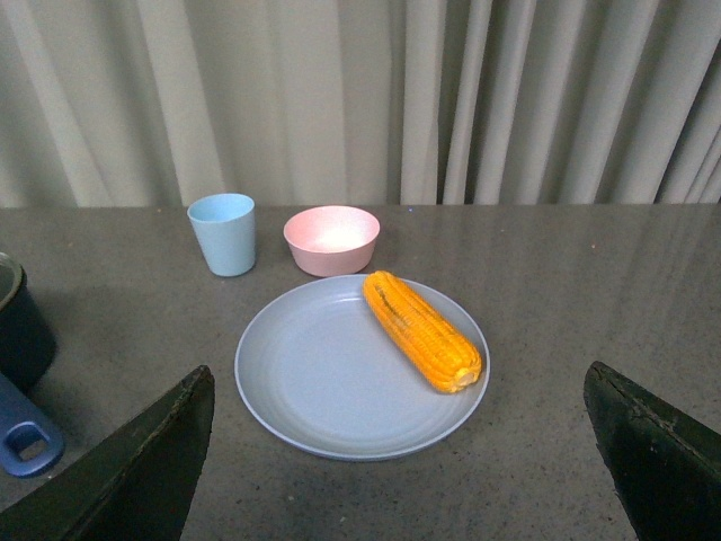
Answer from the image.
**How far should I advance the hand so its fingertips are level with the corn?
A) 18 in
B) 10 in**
B

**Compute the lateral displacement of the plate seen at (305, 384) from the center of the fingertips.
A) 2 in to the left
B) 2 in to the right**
A

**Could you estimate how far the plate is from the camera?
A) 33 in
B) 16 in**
B

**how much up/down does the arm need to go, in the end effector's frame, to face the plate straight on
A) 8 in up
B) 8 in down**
B

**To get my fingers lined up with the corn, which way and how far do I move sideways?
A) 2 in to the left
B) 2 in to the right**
B

